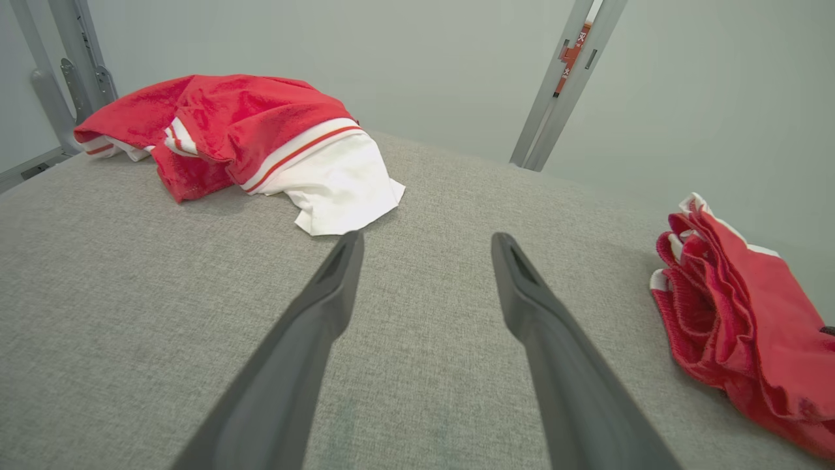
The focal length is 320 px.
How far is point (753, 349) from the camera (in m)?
0.170
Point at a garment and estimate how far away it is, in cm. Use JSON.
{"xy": [233, 129], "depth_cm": 22.7}
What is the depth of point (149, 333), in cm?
16.3
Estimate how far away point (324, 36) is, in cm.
63.3
